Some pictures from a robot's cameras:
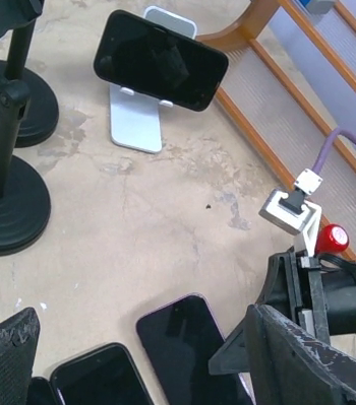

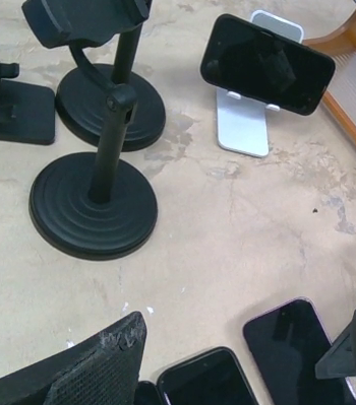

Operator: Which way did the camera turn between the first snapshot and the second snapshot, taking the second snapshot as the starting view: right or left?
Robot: right
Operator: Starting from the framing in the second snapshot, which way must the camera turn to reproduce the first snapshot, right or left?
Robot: right
